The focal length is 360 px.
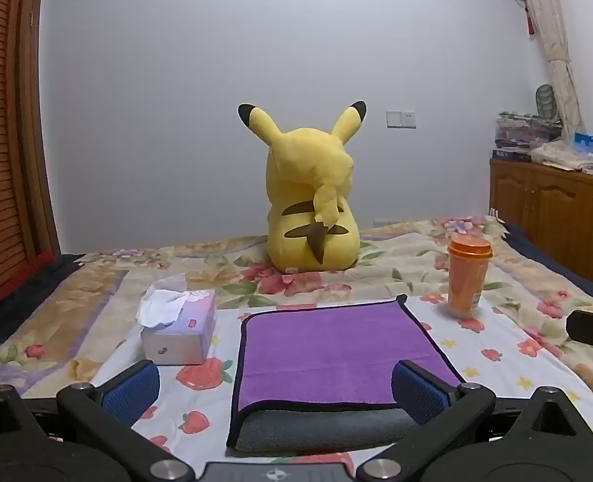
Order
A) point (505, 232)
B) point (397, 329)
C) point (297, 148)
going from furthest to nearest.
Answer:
point (505, 232) → point (297, 148) → point (397, 329)

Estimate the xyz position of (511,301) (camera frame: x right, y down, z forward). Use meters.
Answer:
(0.456, 0.116, 0.658)

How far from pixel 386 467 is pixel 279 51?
1.913m

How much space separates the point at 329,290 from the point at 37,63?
199.7 cm

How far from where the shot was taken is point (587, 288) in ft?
2.282

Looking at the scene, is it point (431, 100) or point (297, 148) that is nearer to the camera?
point (297, 148)

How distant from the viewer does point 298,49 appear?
5.516 ft

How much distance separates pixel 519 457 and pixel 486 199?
2254mm

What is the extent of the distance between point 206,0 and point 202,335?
1.801 m

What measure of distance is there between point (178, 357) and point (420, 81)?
1.882 meters

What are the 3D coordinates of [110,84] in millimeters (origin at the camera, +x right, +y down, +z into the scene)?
(-954, -855, 1596)

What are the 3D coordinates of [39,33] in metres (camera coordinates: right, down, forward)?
(-1.440, -1.265, 1.430)

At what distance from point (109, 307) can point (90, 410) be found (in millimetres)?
710

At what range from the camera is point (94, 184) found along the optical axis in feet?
5.647

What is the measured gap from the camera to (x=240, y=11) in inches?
62.66

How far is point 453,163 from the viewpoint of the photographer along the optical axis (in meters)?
1.915

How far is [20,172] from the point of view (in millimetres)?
760

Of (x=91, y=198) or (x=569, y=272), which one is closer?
(x=569, y=272)

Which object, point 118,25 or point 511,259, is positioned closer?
point 511,259

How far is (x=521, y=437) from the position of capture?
61 mm

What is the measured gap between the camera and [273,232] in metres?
0.903

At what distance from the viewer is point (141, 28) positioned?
1.542 metres

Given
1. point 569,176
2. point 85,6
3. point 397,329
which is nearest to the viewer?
point 397,329
